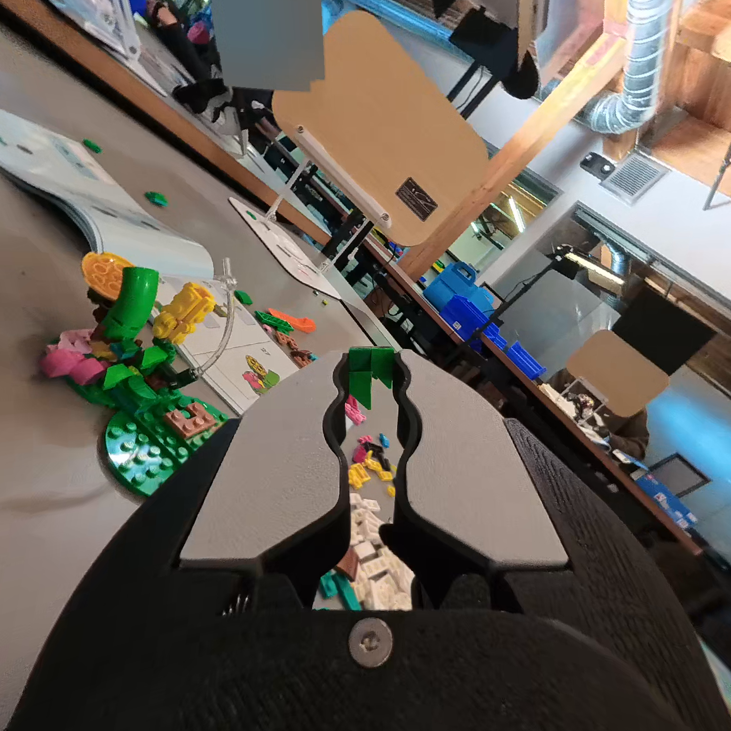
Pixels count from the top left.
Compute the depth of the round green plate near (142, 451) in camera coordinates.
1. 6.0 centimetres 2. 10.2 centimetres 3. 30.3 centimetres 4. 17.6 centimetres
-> 4. 17.6 centimetres
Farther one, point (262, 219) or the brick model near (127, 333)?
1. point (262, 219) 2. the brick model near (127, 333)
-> 1. point (262, 219)
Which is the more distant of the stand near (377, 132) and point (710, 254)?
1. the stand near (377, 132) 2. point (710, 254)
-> 2. point (710, 254)
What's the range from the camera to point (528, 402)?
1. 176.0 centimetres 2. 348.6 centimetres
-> 1. 176.0 centimetres
